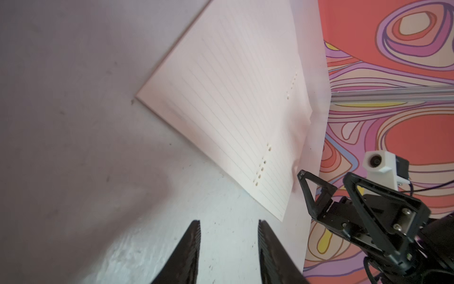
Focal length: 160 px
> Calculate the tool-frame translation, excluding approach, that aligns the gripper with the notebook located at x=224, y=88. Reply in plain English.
The sideways and vertical offset from the gripper's axis to the notebook located at x=224, y=88 is 0.3 centimeters to the left and 6.4 centimeters up.
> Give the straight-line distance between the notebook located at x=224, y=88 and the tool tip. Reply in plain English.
Measured at the fingertips, my distance to the notebook located at x=224, y=88 is 10.0 centimeters.
